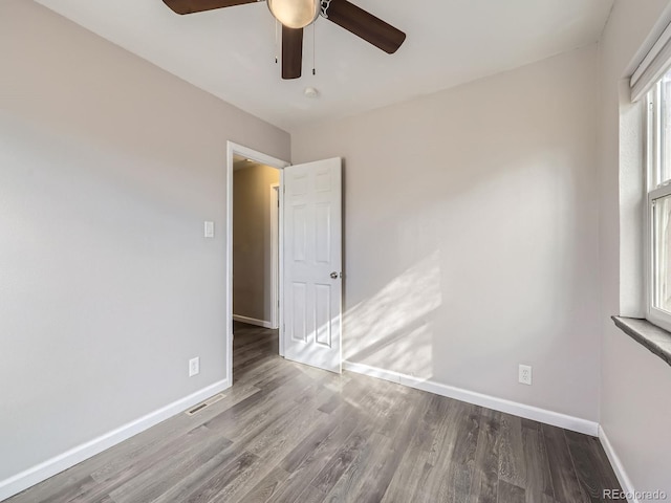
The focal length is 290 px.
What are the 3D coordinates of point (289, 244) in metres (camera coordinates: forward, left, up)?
(3.07, 0.48, 0.07)

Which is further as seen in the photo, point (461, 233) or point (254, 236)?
point (254, 236)

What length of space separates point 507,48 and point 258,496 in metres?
2.91

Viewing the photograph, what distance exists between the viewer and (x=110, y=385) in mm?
1774

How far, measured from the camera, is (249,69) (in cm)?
206

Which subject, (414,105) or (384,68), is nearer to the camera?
(384,68)

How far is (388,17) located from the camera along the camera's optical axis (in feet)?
5.22

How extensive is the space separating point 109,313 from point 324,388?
5.44ft

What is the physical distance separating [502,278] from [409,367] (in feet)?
3.47

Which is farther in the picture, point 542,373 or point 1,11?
point 542,373

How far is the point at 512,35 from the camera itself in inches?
67.9

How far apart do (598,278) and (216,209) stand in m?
2.71

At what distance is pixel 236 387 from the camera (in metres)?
2.49

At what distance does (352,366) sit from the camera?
2.78 m

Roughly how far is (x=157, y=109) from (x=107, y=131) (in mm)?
393

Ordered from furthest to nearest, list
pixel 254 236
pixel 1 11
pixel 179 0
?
pixel 254 236
pixel 1 11
pixel 179 0

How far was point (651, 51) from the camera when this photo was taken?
122 centimetres

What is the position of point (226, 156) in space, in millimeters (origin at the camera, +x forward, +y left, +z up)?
(2461, 920, 805)

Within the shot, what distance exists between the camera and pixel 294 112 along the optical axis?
2.73 meters

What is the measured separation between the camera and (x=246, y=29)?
5.53ft

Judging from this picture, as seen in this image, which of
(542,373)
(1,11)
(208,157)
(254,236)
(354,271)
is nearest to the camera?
(1,11)

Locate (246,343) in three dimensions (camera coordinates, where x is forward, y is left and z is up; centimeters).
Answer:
(360, 110, -114)

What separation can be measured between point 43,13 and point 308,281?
2.44m
